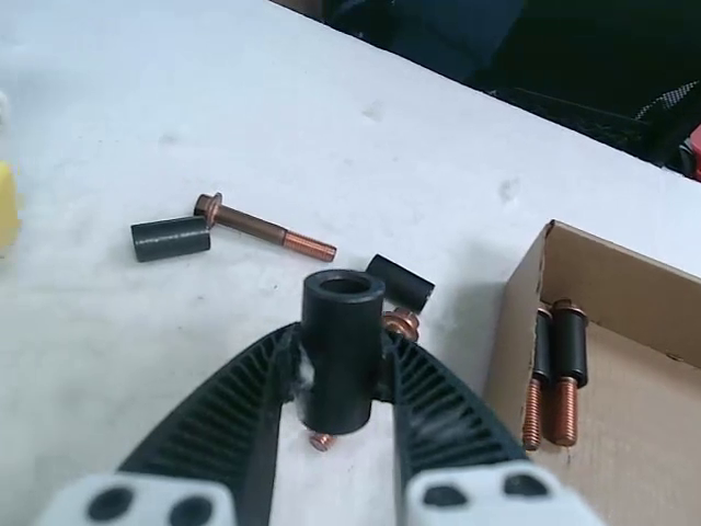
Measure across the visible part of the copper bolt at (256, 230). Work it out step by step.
Real span ≈ 7.1 cm
Endpoints: (196, 202), (324, 261)
Span in pixels = sqrt((324 - 196)^2 + (261 - 202)^2) = 141 px
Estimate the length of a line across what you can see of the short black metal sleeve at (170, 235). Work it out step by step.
Real span ≈ 1.7 cm
Endpoints: (168, 220), (174, 256)
Span in pixels = sqrt((174 - 168)^2 + (256 - 220)^2) = 36 px
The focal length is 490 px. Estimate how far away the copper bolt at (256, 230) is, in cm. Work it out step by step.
Distance = focal length * real span / span in pixels = 490 * 7.1 / 141 = 24.7 cm
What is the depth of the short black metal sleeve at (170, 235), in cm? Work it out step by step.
Distance = focal length * real span / span in pixels = 490 * 1.7 / 36 = 23.1 cm
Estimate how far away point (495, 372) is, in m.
0.23
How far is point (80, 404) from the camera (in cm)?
18.6
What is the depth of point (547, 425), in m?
0.22
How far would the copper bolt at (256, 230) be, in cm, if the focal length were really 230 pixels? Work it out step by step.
Distance = focal length * real span / span in pixels = 230 * 7.1 / 141 = 11.6 cm
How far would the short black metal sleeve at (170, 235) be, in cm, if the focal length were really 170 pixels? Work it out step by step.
Distance = focal length * real span / span in pixels = 170 * 1.7 / 36 = 8.0 cm
